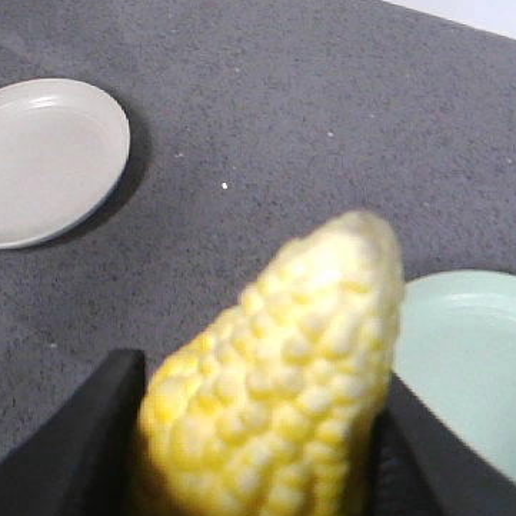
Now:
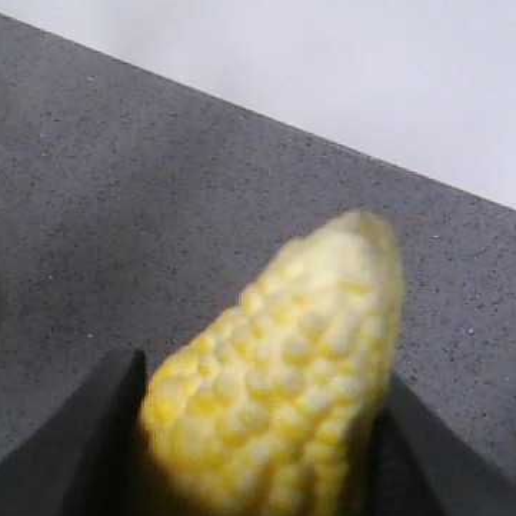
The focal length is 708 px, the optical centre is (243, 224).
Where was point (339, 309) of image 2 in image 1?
moved
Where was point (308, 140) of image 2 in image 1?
[415, 16]
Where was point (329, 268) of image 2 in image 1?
moved
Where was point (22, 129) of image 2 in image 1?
[151, 12]
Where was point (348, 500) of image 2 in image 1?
on the gripper
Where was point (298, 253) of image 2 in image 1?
moved
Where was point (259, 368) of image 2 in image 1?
moved
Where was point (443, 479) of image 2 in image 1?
on the gripper
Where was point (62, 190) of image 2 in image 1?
[193, 59]
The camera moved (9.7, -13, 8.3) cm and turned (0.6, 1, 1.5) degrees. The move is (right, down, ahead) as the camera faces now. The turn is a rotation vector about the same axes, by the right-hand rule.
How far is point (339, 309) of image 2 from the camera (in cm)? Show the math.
Same point in image 1: it moved, so can't triangulate
Depth ≈ 9.0 cm
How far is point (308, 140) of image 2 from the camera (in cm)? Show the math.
Same point in image 1: (415, 16)
Lens distortion: small
With the camera's turn undone = (415, 16) rotated by (-0.6, -1, -1.5) degrees = (396, 21)
Parallax in y = 21 - 140 = -119 px
Pixels from centre = 21 - 224 = -203 px
Depth = (focal length * move down - pixels from centre * move ahead) / parallax = (708 * (-13) - (-203) * 8.3) / (-119) = (-9204 - (-1684.9)) / (-119) = -7519.1 / (-119) = 63.2 cm
